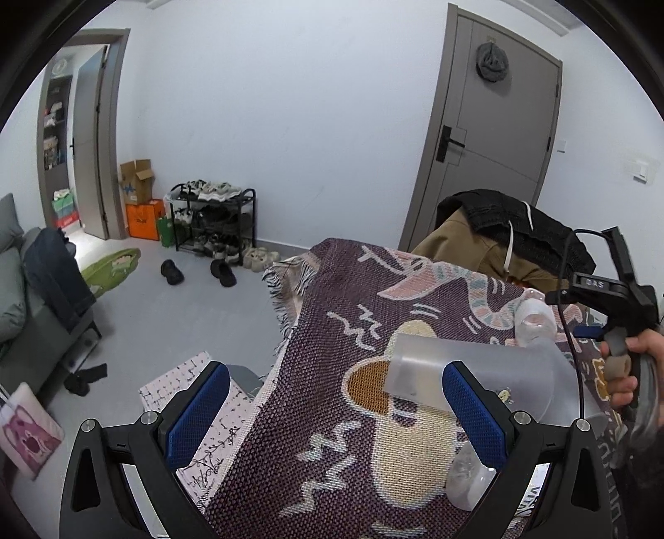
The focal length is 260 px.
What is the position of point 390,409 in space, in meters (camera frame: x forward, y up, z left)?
(0.207, -0.109, -0.051)

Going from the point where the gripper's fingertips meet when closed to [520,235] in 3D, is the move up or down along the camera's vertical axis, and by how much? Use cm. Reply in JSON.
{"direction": "up", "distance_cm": 17.4}

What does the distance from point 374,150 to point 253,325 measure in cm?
123.2

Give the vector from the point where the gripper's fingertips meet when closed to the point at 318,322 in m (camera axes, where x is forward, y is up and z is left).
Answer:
(0.121, 0.001, 0.015)

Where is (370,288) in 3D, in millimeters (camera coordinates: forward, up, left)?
(355, -1, -51)

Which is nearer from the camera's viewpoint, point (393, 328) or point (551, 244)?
point (393, 328)

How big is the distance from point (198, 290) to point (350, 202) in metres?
1.118

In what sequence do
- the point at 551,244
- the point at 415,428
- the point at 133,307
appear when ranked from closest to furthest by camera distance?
the point at 415,428 → the point at 551,244 → the point at 133,307

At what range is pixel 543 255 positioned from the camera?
51.3 cm

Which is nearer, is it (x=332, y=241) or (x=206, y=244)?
(x=332, y=241)

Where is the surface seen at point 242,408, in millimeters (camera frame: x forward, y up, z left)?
(482, -259, 198)

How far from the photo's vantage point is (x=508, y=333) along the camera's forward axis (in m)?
0.322

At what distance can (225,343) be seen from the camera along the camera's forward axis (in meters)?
1.172

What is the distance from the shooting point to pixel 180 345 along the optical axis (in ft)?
3.594

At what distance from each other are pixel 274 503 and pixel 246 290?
1.496m

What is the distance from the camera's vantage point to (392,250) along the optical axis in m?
0.382

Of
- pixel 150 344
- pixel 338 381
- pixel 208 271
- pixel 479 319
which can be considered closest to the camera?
pixel 338 381

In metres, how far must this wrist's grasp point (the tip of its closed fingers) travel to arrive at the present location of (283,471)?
0.094

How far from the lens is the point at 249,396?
0.507m

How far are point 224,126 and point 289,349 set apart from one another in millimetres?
1808

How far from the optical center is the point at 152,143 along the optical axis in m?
1.481

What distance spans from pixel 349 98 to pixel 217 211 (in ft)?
3.711

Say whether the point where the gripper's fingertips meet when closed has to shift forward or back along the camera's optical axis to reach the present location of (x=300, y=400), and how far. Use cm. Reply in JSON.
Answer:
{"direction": "forward", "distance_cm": 4.8}

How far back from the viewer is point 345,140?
137.0 centimetres

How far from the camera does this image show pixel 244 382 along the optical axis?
54.0cm

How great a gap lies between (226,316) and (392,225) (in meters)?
1.178

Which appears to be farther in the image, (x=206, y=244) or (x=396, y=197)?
(x=206, y=244)
